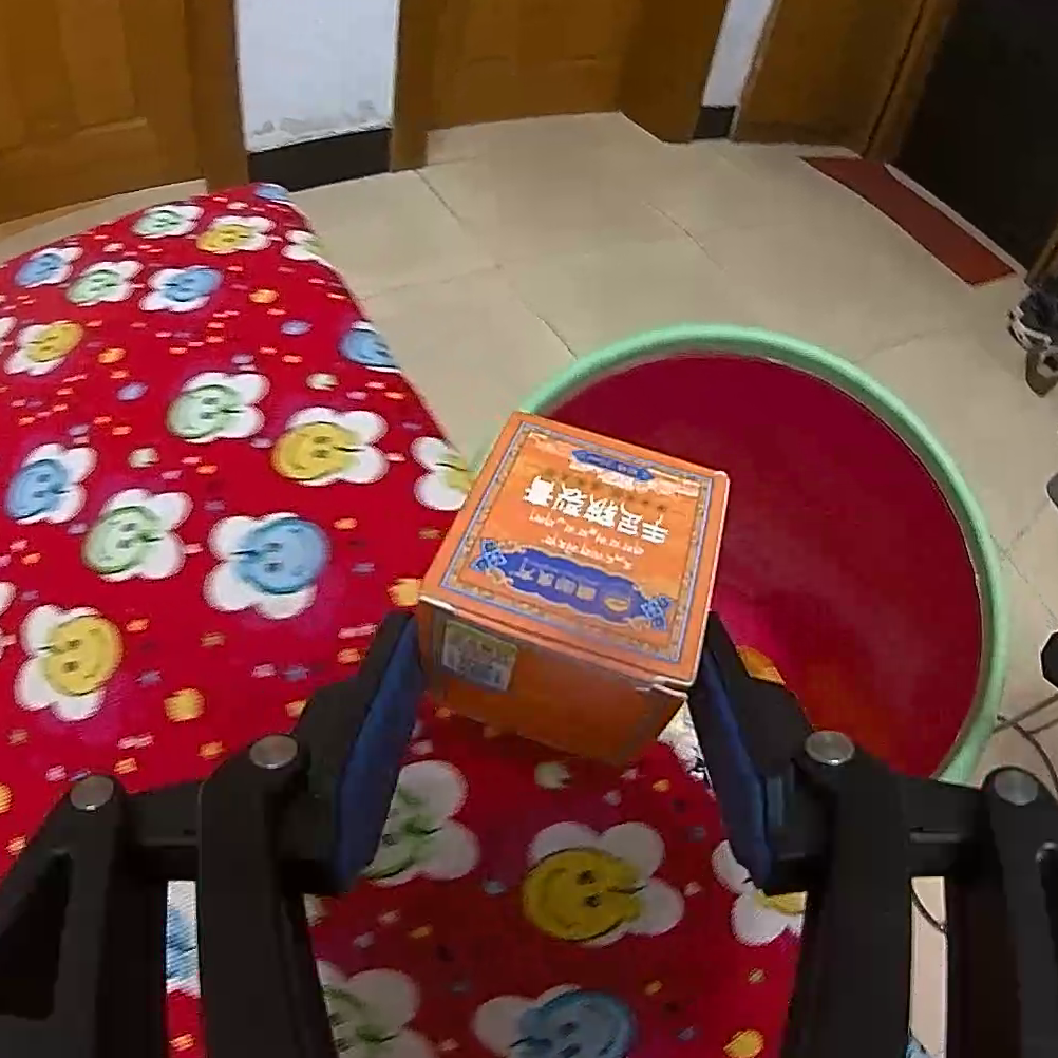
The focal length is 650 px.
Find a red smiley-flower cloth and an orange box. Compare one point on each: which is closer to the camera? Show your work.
Red smiley-flower cloth: pixel (119, 497), depth ≈ 18.2 cm
Orange box: pixel (565, 592), depth ≈ 9.8 cm
Comparison: 9.8 < 18.2
Closer: orange box
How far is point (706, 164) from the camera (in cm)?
176.7
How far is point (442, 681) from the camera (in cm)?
11.3
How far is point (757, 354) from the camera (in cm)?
29.9
